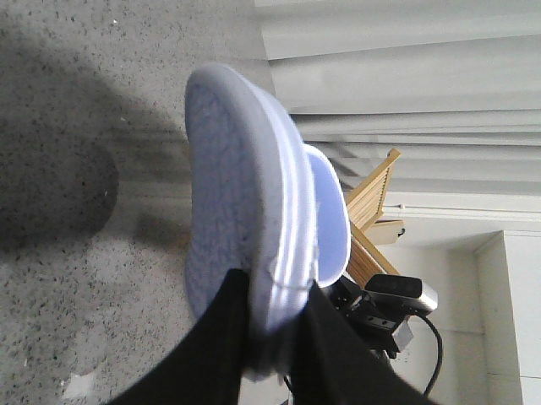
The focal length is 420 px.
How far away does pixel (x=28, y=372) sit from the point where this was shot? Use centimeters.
around 20.5cm
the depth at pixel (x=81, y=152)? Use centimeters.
around 23.9cm
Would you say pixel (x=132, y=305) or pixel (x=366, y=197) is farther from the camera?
pixel (x=366, y=197)
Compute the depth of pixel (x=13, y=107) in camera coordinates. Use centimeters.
around 18.9cm
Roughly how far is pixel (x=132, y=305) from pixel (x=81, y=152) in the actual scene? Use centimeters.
around 12.4cm
